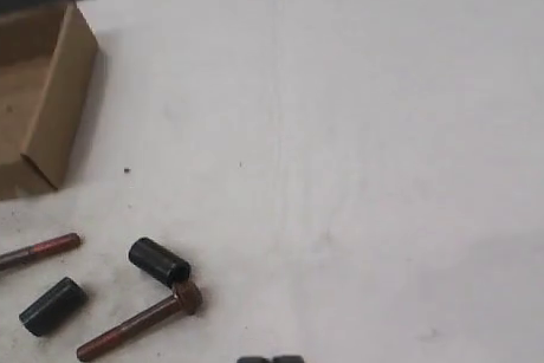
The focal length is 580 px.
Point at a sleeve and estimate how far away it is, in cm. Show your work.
Pixel: (159, 260)
Edge pixels: (133, 245), (186, 280)
Apparent size = sqrt((186 - 133)^2 + (280 - 245)^2) = 64 px
Actual size ≈ 3.8 cm
Depth = focal length * actual size / apparent size = 580 * 3.8 / 64 = 34.4 cm
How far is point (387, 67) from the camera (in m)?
0.375
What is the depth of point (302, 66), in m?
0.397
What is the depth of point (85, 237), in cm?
37.0
